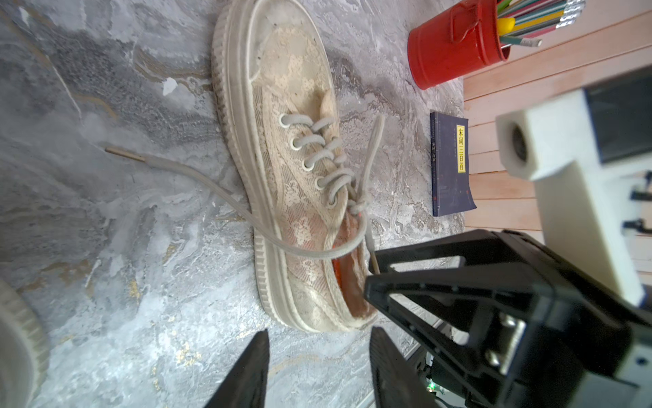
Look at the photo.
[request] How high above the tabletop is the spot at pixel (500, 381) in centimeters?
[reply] 16 centimeters
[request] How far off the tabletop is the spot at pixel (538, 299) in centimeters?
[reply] 17 centimeters
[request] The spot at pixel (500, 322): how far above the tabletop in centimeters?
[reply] 16 centimeters
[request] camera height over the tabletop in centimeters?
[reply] 18 centimeters
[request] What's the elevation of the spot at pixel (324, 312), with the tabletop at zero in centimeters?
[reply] 6 centimeters
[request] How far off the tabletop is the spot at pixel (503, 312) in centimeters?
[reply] 16 centimeters
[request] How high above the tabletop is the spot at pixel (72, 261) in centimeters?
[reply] 0 centimeters
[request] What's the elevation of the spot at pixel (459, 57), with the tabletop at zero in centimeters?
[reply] 7 centimeters
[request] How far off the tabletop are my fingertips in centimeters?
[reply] 11 centimeters
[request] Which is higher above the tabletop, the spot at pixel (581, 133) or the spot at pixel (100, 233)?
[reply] The spot at pixel (581, 133)
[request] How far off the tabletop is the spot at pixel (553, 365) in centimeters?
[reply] 18 centimeters
